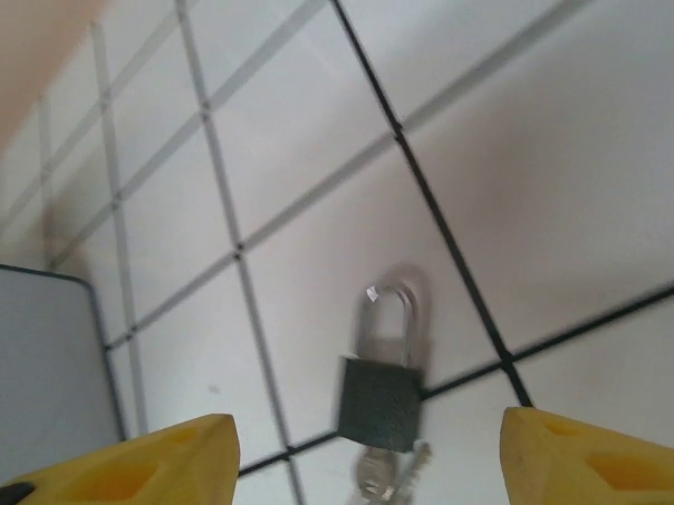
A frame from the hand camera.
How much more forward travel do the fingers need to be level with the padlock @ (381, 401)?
2.0 inches.
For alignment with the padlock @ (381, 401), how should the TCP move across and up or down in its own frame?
0.2 inches right, 1.5 inches down.
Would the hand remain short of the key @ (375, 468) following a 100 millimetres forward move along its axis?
No.
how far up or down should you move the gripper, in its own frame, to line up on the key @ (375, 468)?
2.5 inches down.
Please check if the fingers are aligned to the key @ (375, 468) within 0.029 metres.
No.
